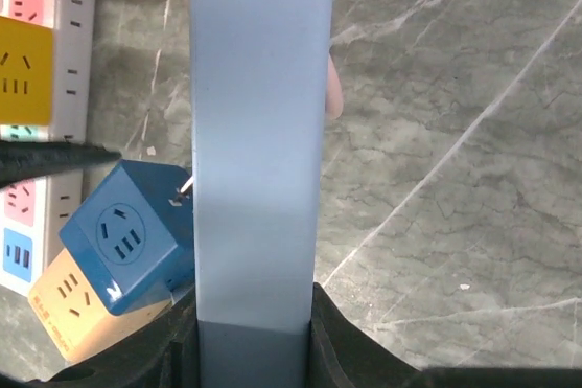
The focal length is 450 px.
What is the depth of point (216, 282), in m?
0.104
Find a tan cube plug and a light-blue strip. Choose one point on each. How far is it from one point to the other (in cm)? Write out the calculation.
Tan cube plug: at (83, 327), depth ≈ 25.8 cm
Light-blue strip: at (261, 22), depth ≈ 8.6 cm
Offset in the image plane ≈ 14.4 cm
Depth offset = 25.8 − 8.6 = 17.2 cm
Straight-line distance = √(offset in the image plane² + depth offset²) = √(14.4² + 17.2²) = 22.4 cm
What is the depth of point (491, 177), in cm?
20.4
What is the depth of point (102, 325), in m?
0.254
